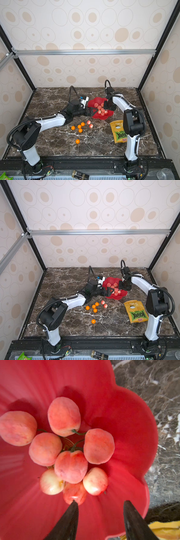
* **the gold emblem at x=67, y=442 along-axis offset from fingertips:** 3.2 inches
* **end effector lateral offset to the gold emblem at x=67, y=442:** 2.1 inches left
* **hand lateral shift for the red scalloped bowl at x=4, y=500:** 5.8 inches left
